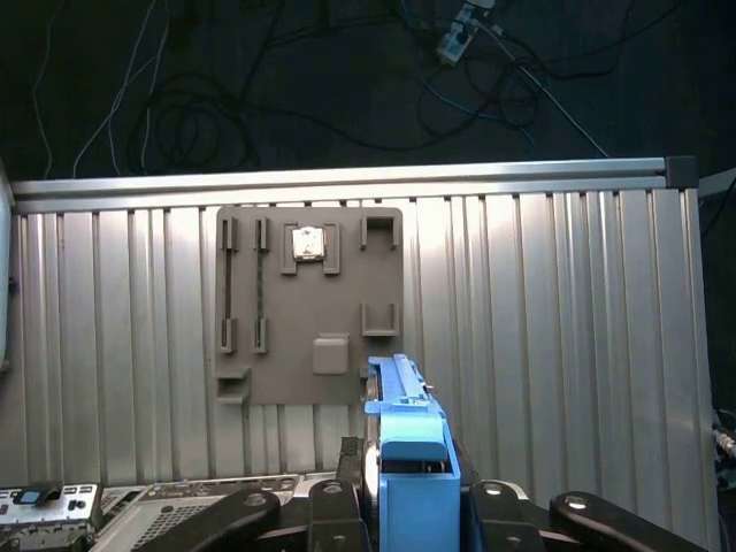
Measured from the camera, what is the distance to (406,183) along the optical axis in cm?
52.0

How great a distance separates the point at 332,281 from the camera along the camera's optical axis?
503 mm

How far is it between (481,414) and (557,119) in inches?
45.40

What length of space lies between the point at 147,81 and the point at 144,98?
0.053 metres

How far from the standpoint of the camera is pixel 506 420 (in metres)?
0.511

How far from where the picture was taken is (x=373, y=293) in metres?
0.504

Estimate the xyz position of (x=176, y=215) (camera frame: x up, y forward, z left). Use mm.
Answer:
(74, 512, 216)

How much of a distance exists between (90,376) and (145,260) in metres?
0.143

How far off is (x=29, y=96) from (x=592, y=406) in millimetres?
1673

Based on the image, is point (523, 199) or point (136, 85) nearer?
point (523, 199)

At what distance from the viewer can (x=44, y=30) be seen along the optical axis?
1358 millimetres

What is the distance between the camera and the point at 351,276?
50.4 centimetres

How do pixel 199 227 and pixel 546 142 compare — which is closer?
pixel 199 227

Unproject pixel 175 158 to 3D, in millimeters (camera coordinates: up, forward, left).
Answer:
(367, 1347, 573)

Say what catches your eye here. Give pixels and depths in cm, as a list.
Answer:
- ribbed metal table (551, 345): 51.6 cm
- disk (404, 443): 11.2 cm
- grey fixture plate (308, 306): 50.1 cm

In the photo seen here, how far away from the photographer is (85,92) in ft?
4.433

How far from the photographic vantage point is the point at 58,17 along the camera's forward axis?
1.360 metres
